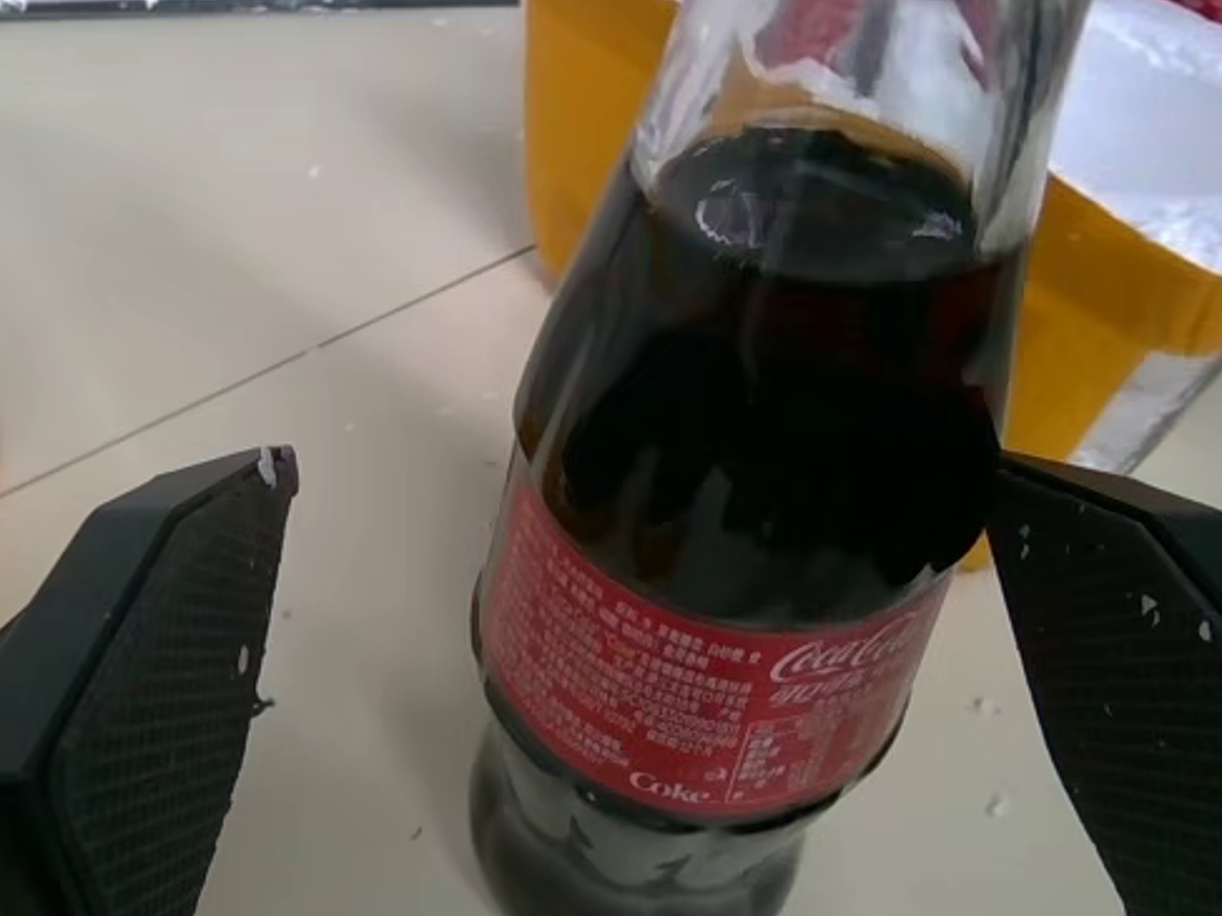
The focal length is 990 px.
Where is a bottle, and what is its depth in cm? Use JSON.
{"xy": [761, 400], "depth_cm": 8.1}
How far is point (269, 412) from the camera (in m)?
0.239
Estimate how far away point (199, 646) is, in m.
0.077
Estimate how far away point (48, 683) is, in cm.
6.1
